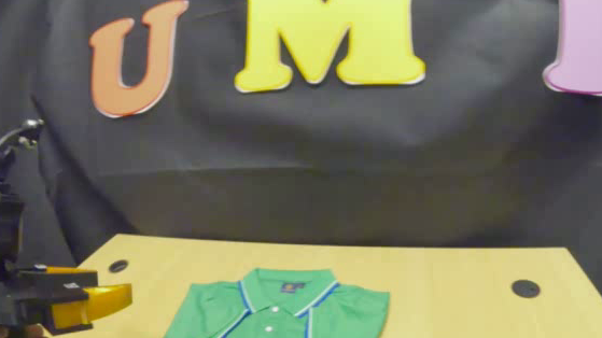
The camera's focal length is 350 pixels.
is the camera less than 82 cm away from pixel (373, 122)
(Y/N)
Y
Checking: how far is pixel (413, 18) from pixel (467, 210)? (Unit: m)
0.427
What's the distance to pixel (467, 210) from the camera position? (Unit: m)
0.604
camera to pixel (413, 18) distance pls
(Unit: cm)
53.9
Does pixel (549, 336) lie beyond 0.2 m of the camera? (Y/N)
Y
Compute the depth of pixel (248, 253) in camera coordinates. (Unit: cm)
72.9
